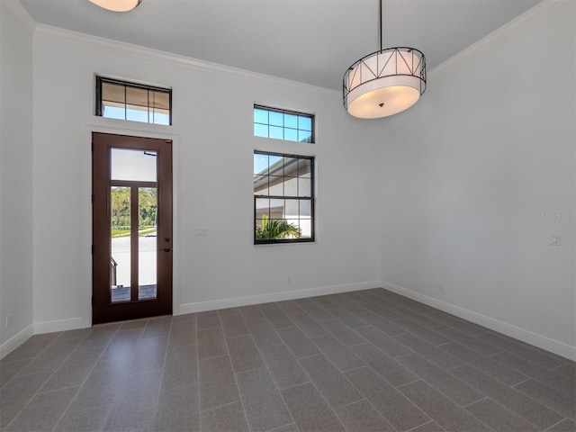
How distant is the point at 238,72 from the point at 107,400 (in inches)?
159

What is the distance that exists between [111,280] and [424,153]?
190 inches

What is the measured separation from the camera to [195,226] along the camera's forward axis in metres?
3.51

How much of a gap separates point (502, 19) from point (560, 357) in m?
3.59

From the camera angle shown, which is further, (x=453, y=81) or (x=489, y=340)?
(x=453, y=81)

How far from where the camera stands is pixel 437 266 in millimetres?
3678

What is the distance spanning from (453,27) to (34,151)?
5.05m

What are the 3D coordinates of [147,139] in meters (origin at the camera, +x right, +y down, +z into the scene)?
(-1.88, -1.02, 3.29)

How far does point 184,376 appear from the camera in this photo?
6.99 ft

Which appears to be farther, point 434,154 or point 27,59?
point 434,154

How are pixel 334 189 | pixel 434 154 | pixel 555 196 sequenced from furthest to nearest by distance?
pixel 334 189 > pixel 434 154 > pixel 555 196

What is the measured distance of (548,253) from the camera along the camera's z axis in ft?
8.35

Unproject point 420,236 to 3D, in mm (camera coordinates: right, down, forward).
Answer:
(2125, 324, 3949)

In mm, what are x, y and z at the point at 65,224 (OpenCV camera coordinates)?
(-2668, 102, 2955)

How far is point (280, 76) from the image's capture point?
393cm

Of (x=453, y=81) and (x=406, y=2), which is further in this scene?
(x=453, y=81)

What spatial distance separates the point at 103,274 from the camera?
3127mm

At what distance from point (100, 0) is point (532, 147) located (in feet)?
14.4

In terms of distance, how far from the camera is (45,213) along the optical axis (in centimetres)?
288

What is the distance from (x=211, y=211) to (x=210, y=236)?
13.9 inches

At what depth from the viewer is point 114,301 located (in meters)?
3.19

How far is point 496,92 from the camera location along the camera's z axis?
2959 mm

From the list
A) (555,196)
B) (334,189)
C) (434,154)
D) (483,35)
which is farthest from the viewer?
(334,189)
